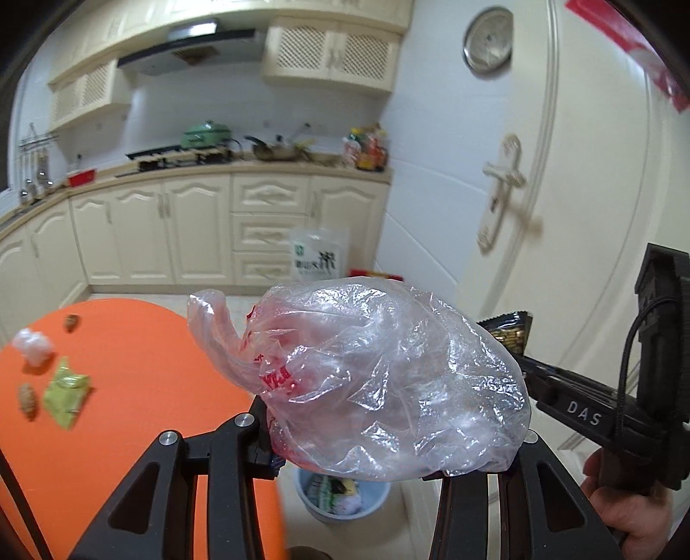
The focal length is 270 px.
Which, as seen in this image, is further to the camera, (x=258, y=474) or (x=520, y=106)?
(x=520, y=106)

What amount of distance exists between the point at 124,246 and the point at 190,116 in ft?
3.171

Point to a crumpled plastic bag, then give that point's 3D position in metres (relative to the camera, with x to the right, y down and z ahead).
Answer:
(367, 379), at (0.006, 0.022, 0.077)

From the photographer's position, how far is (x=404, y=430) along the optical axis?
0.239 ft

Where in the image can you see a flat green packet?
(65, 396)

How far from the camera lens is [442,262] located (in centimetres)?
89.7

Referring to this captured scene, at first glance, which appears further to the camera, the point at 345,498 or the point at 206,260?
the point at 206,260

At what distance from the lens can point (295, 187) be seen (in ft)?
4.210

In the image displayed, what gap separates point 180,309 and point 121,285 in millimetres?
545

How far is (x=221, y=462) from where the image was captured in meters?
0.063

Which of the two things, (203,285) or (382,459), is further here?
(203,285)

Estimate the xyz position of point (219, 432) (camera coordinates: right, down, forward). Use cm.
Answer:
(-4.2, 4.3, 7.6)

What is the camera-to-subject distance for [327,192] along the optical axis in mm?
1328

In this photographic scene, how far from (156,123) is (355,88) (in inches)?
54.51

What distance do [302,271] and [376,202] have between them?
54.6cm

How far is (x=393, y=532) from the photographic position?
61.4 cm

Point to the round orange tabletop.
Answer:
(142, 366)

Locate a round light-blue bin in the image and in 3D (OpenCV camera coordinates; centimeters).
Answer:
(343, 496), at (-1.2, 58.3, 67.8)

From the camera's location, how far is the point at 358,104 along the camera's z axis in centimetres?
150.7

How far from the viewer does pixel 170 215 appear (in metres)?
1.198

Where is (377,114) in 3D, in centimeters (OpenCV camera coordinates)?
(20.0, -123.6, 148.0)
